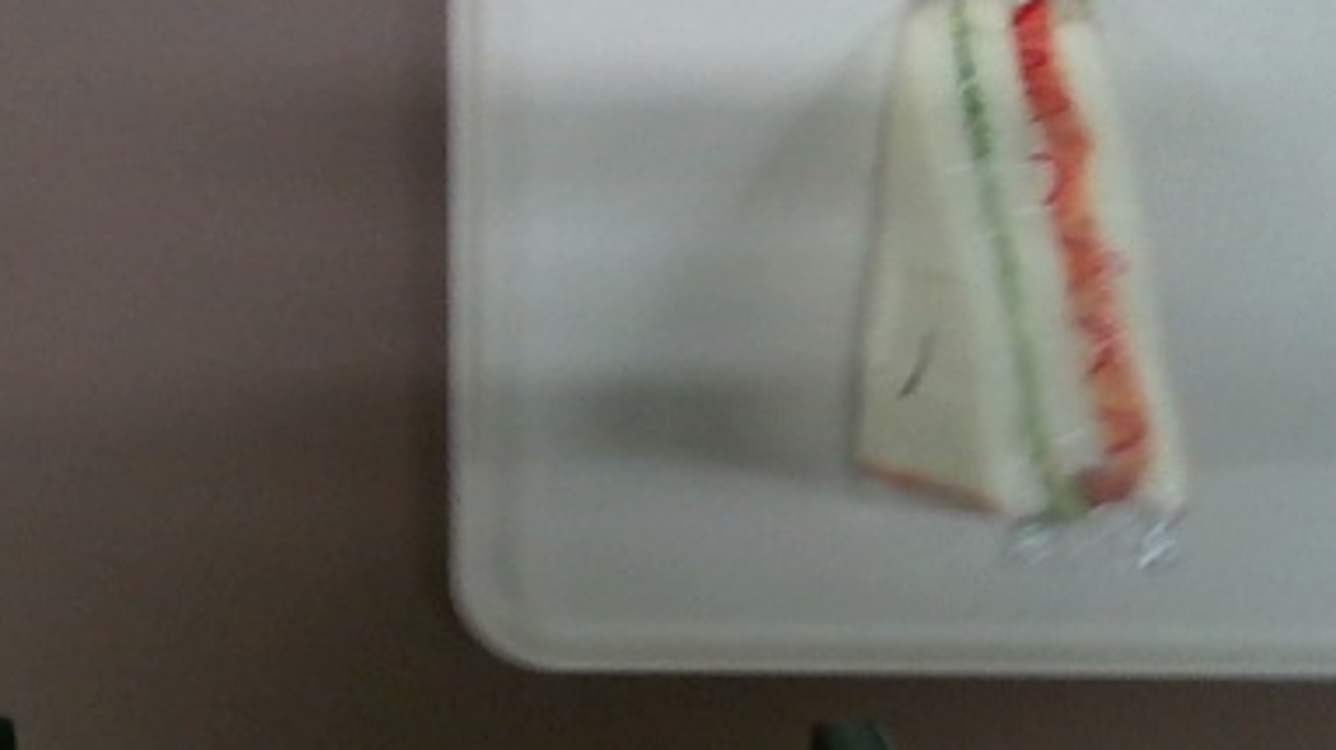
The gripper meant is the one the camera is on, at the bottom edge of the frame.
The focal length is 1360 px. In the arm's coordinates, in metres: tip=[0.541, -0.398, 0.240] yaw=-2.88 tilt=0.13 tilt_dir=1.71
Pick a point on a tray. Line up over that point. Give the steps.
Tray: pixel (587, 225)
Where the gripper would land: (491, 250)
Offset right in the image ≈ 0.028 m
Offset up in the image ≈ 0.007 m
Image right, in the arm's axes = (cos(yaw), sin(yaw)) = (cos(-2.88), sin(-2.88)) = (-0.966, -0.259)
Image up, in the arm's axes = (-sin(yaw), cos(yaw)) = (0.259, -0.966)
Move = offset right · image right + offset up · image up = 0.028 · (-0.966, -0.259) + 0.007 · (0.259, -0.966) = (-0.025, -0.014) m
Goal = tip + move = (0.541, -0.398) + (-0.025, -0.014) = (0.516, -0.412) m
Length of the move = √((-0.025)² + (-0.014)²) = 0.029 m
Already lined up (within 0.02 m)? 0.029 ≥ 0.02, so no
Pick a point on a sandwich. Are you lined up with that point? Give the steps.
Sandwich: pixel (1013, 266)
Where the gripper would land: (491, 250)
Offset right in the image ≈ 0.127 m
Offset up in the image ≈ 0.013 m
Image right, in the arm's axes = (cos(yaw), sin(yaw)) = (cos(-2.88), sin(-2.88)) = (-0.966, -0.259)
Image up, in the arm's axes = (-sin(yaw), cos(yaw)) = (0.259, -0.966)
Move = offset right · image right + offset up · image up = 0.127 · (-0.966, -0.259) + 0.013 · (0.259, -0.966) = (-0.119, -0.045) m
Goal = tip + move = (0.541, -0.398) + (-0.119, -0.045) = (0.422, -0.443) m
Length of the move = √((-0.119)² + (-0.045)²) = 0.127 m
Lined up (within 0.02 m)? 0.127 ≥ 0.02, so no
